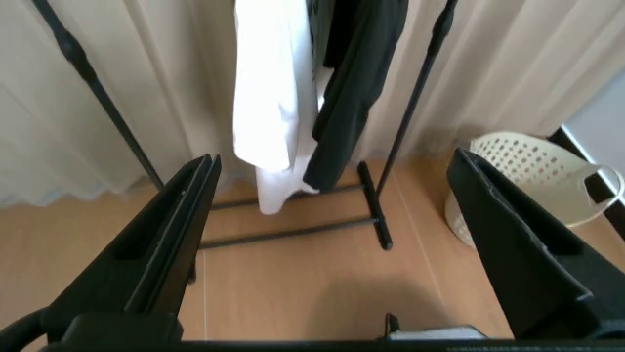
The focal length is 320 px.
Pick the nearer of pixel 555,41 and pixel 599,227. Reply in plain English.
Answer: The closer one is pixel 555,41.
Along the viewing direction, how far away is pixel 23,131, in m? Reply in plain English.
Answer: Close to 1.02 metres.
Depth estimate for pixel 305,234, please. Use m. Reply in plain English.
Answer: Estimated at 1.25 metres.
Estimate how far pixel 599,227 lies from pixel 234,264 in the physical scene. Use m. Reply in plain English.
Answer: It's about 1.48 metres.
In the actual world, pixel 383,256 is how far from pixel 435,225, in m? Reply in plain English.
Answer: Just about 0.26 metres.
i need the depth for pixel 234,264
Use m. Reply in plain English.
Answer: Approximately 1.21 metres.
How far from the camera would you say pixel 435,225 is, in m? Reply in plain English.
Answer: The depth is 1.30 metres.
